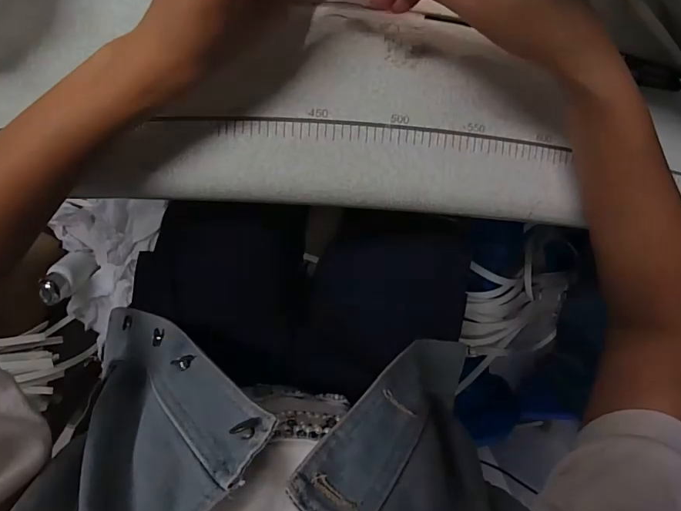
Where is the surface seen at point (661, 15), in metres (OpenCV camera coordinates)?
(0.234, -0.178, 0.253)

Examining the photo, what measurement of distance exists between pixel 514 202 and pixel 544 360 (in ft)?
2.711

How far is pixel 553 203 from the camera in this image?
1.001 ft

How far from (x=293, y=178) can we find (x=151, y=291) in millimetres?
233

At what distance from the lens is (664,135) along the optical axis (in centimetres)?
28.9

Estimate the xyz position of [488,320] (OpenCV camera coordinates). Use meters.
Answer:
(0.280, 0.120, 0.857)

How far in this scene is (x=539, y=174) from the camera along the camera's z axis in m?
0.298

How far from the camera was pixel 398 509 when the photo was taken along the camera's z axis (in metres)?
0.220

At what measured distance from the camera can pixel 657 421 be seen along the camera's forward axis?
21.9 centimetres

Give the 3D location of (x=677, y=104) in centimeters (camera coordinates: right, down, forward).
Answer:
(25.7, -11.8, 28.0)

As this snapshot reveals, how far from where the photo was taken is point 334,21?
0.257 meters

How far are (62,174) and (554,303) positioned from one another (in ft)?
3.354

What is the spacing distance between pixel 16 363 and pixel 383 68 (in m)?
0.799

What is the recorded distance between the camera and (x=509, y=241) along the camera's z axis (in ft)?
2.514

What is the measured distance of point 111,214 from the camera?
928 mm

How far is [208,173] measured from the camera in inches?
11.20
